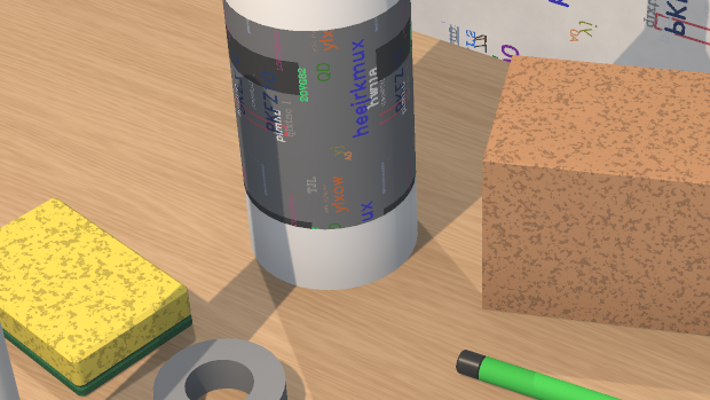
Q: How far away from the viewer does the sponge at (79, 296) sit? Tell me briefly.
A: The depth is 79.9 centimeters.
Q: I want to know how far the box at (653, 197) is from the camera. Tell me briefly.
A: About 74.7 centimeters.
Q: Find the depth of the marker at (575, 398). Tell me briefly.
A: Approximately 75.0 centimeters.
